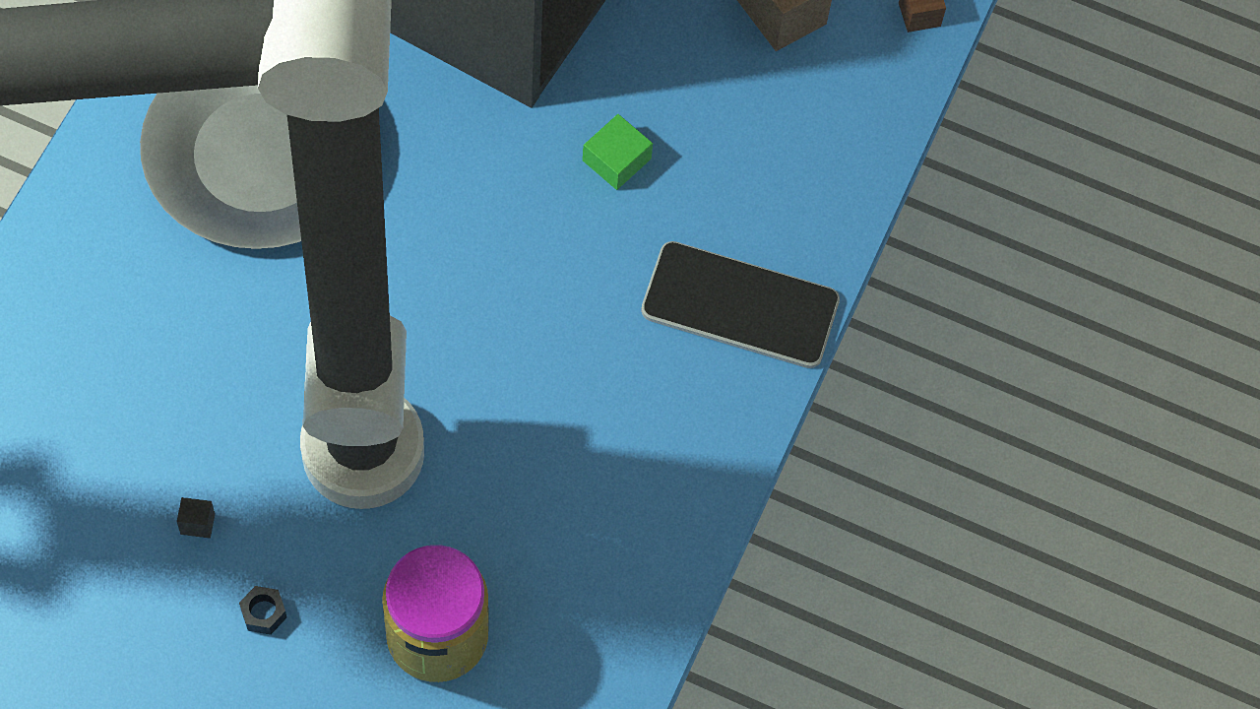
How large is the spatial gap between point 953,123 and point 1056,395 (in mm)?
371

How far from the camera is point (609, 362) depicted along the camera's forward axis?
2.212m

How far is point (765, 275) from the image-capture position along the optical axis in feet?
7.360

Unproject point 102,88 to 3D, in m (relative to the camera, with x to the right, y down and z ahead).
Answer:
(-0.312, -0.157, 1.582)

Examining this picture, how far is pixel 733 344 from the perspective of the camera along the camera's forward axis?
221.9cm

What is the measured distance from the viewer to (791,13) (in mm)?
2296

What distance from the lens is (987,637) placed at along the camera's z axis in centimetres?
296.4

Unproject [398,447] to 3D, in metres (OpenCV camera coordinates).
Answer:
(-0.185, 0.074, 2.134)

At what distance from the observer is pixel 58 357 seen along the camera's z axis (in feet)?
7.186

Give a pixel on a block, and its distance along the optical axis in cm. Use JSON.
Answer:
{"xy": [617, 152], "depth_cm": 226.2}

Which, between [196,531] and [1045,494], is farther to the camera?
[1045,494]

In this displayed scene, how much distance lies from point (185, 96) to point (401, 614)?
0.542 metres

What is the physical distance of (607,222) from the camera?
226.6 centimetres

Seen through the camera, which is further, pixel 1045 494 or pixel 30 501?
pixel 1045 494

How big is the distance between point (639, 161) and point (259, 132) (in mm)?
325

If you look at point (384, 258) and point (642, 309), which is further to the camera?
point (642, 309)

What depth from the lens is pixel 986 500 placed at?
3032 mm

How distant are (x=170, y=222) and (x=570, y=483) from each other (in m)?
0.408
